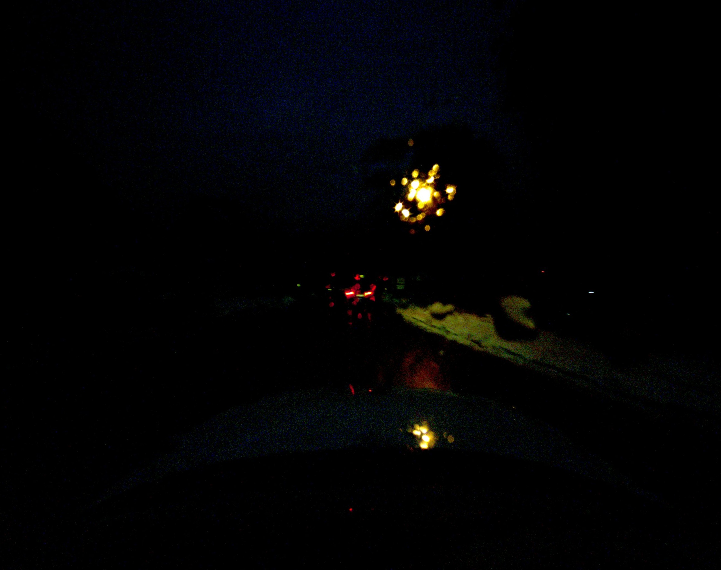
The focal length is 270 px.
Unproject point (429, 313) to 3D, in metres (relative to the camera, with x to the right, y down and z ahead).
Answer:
(3.05, 1.42, 12.88)

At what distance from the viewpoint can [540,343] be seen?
6.20 metres

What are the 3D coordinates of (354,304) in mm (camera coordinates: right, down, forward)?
(-736, 1362, 18128)

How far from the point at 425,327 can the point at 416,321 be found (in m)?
1.56

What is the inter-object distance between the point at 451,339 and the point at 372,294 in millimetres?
10841

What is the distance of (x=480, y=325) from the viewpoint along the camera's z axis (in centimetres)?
885

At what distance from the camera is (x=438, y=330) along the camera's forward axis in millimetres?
8758

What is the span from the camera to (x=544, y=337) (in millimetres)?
6648

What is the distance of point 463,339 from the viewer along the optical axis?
286 inches

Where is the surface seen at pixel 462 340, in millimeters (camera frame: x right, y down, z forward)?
(2596, 1510, 7215)

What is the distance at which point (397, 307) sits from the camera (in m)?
17.1

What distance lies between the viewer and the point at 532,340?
21.5 ft

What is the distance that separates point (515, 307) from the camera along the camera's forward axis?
9.32m

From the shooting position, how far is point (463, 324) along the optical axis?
915 centimetres
